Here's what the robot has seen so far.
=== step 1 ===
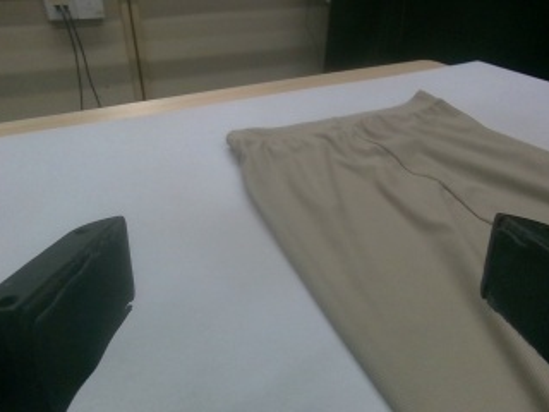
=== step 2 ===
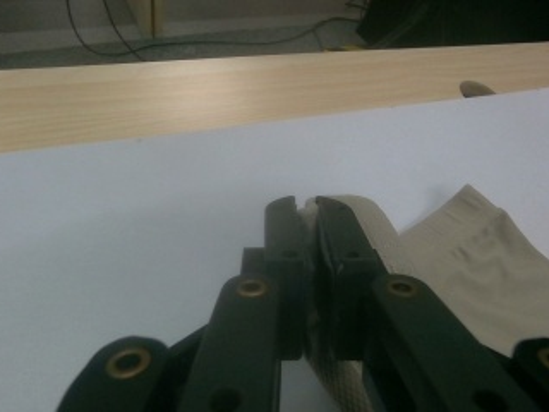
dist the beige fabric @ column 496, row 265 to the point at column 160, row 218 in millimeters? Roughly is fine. 202 mm
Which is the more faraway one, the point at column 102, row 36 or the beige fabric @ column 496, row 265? The point at column 102, row 36
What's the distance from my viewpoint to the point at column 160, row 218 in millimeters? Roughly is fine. 197 mm
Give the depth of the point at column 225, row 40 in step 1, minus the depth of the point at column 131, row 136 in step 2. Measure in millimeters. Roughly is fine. 1342 mm
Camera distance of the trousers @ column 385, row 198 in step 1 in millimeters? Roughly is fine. 285 mm
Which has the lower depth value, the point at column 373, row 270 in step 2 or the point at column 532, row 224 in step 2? The point at column 373, row 270 in step 2
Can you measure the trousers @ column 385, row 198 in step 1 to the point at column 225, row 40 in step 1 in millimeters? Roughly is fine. 1520 mm
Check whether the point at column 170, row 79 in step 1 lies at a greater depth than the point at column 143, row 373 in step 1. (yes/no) Yes
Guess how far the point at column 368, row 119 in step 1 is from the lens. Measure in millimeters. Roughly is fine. 393 mm
